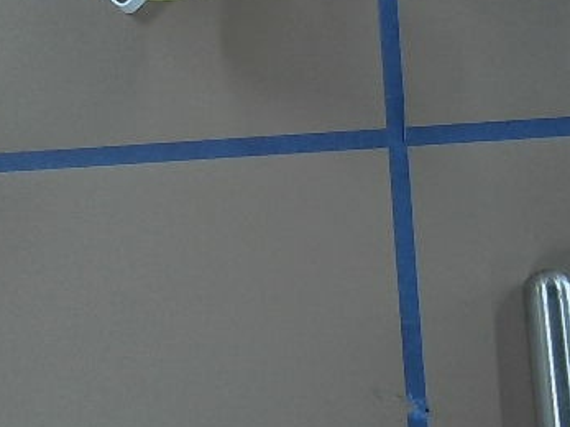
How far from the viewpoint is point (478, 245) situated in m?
0.383

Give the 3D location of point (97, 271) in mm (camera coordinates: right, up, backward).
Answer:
(-95, -29, -393)

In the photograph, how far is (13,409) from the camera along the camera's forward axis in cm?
39.4

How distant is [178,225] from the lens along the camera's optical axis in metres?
0.391

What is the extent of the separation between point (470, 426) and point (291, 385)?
9.0 centimetres

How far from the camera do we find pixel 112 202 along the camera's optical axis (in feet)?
1.288

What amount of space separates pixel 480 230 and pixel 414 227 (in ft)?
0.108

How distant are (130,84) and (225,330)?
0.444ft

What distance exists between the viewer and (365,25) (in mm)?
387

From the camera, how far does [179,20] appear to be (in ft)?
1.287

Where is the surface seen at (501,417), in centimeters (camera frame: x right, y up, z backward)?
(10.7, -10.0, -38.2)

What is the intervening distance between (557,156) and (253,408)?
0.197m

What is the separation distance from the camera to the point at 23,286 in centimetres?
39.4

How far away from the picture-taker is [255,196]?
38.9cm

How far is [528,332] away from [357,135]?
0.419 ft

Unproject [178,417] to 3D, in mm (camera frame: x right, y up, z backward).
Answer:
(-53, -102, -390)

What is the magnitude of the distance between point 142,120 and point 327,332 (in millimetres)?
143

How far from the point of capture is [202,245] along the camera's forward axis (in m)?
0.390
